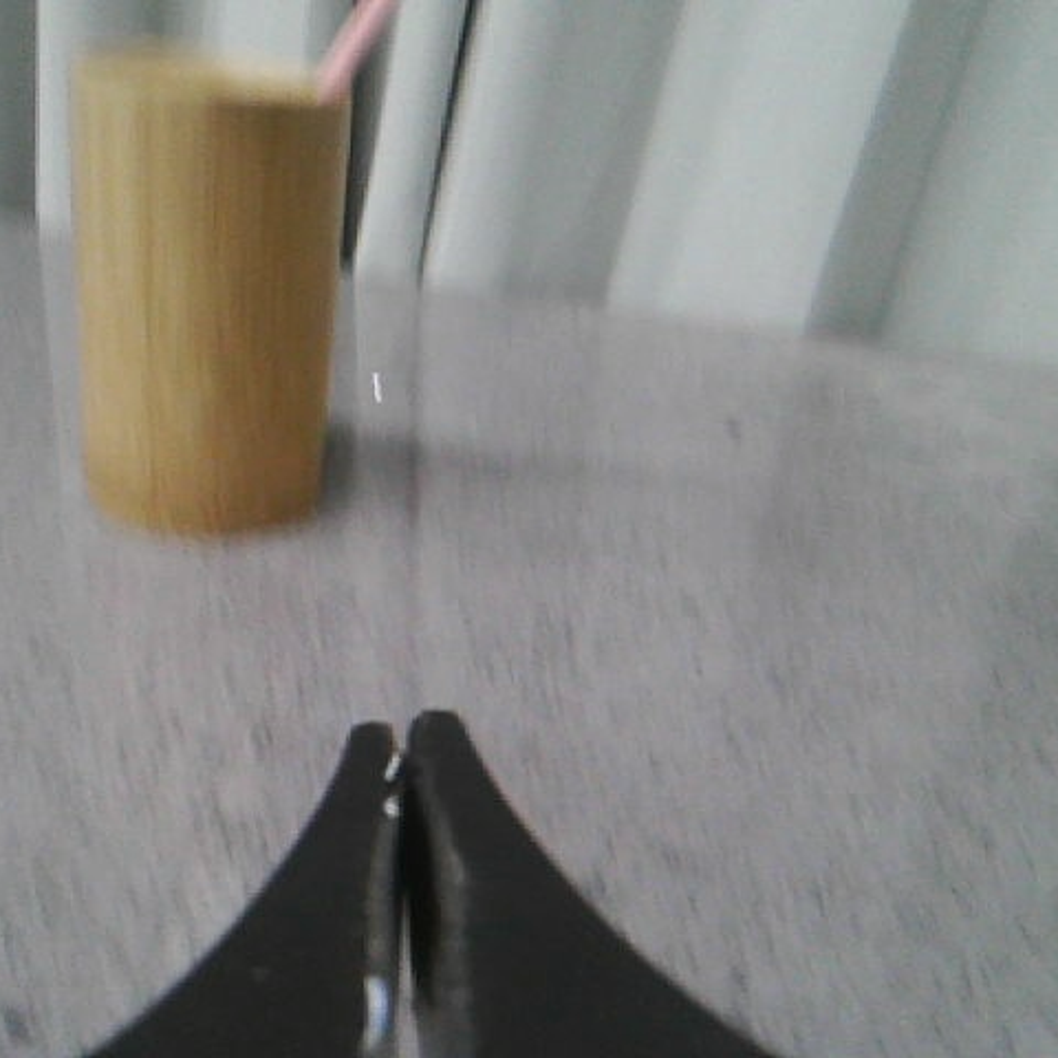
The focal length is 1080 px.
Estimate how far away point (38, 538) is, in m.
0.331
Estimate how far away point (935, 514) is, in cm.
43.1
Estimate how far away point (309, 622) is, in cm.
30.7
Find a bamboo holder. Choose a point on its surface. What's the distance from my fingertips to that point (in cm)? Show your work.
Where the fingertips would meet: at (426, 801), depth ≈ 11.7 cm
Bamboo holder: at (208, 164), depth ≈ 28.9 cm
Ahead = object depth - fingertip depth = 28.9 - 11.7 = 17.2 cm
Right of the fingertips ≈ -5.3 cm
Down from the fingertips ≈ -12.2 cm
Distance = √(ahead² + right² + down²) = √(17.2² + (-5.3)² + (-12.2)²) = 21.7 cm
